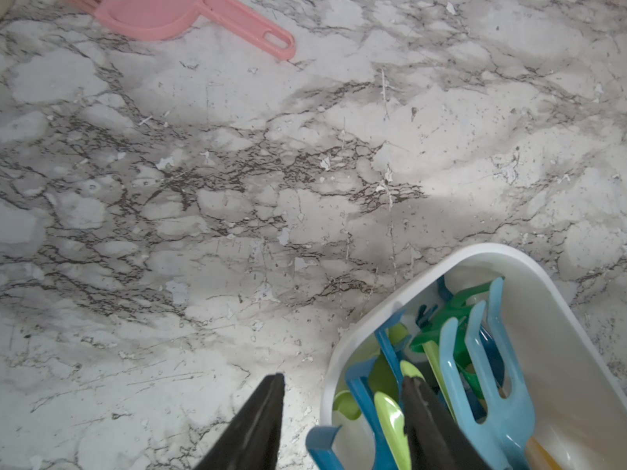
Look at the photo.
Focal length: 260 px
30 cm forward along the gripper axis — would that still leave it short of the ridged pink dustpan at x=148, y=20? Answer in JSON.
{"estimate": false}
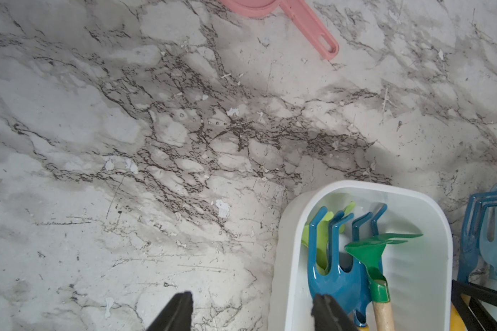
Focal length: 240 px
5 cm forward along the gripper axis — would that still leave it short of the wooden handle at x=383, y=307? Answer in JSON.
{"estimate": true}
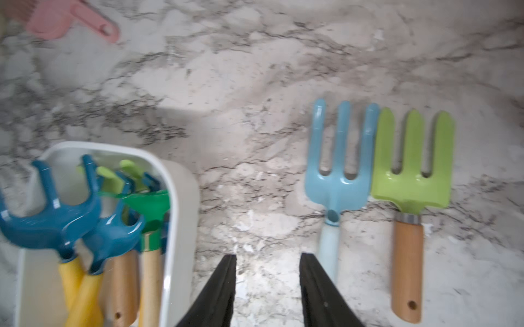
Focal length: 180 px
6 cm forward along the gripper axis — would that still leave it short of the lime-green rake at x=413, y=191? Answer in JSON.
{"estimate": true}
